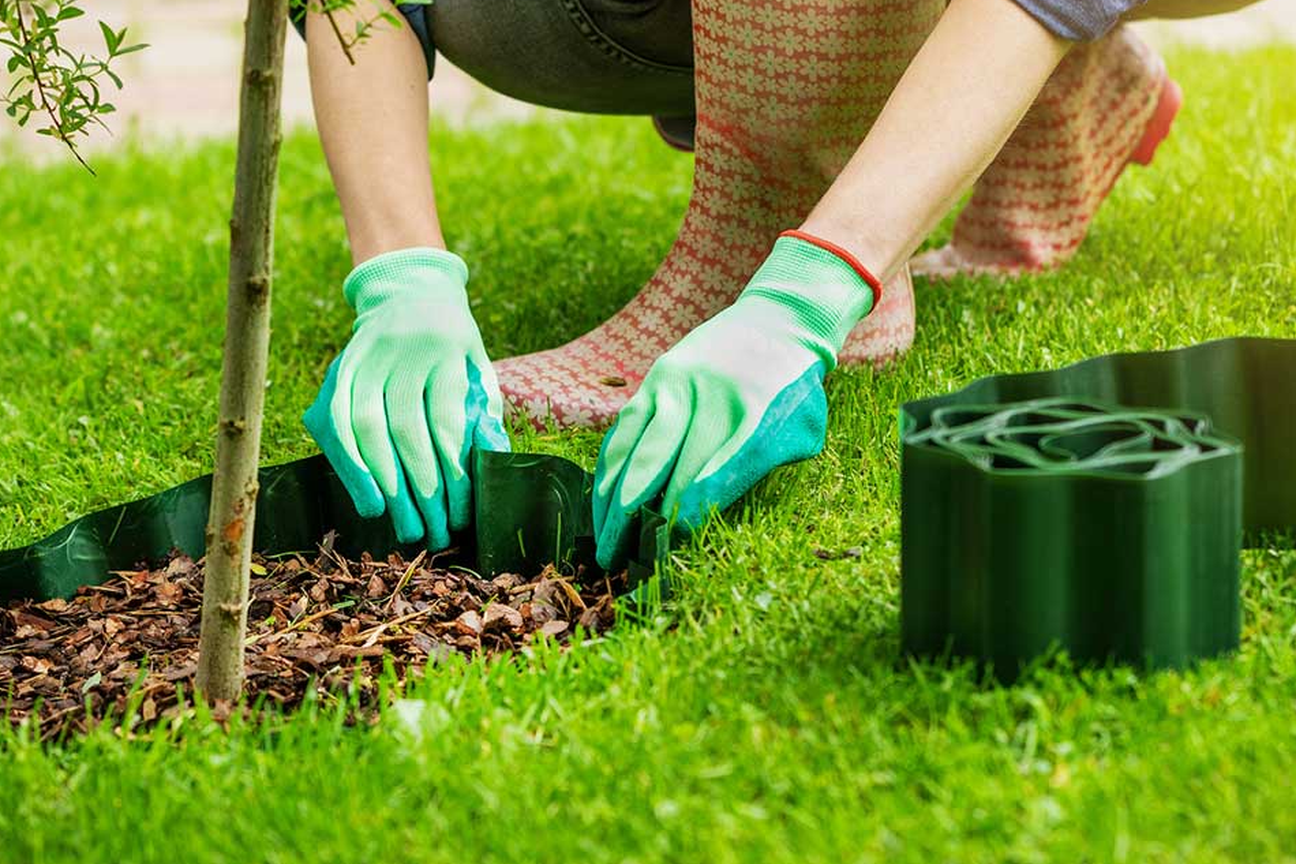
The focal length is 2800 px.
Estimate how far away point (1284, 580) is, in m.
1.34
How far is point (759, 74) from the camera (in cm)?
160.5
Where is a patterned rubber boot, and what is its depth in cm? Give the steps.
Location: (1062, 163)
Opposite edges: (943, 279), (1156, 53)
Size in pixels = sqrt((1156 - 943)^2 + (279 - 53)^2) = 311 px
True size ≈ 20.5 cm
Distance from the camera = focal length * true size / size in pixels = 2800 * 20.5 / 311 = 184.6 cm
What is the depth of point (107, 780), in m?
1.26
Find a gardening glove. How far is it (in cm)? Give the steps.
Location: (731, 395)
Opposite edges: (600, 563), (850, 261)
Size in pixels = sqrt((850 - 600)^2 + (563 - 261)^2) = 392 px
True size ≈ 20.3 cm
Distance from the camera = focal length * true size / size in pixels = 2800 * 20.3 / 392 = 145.0 cm
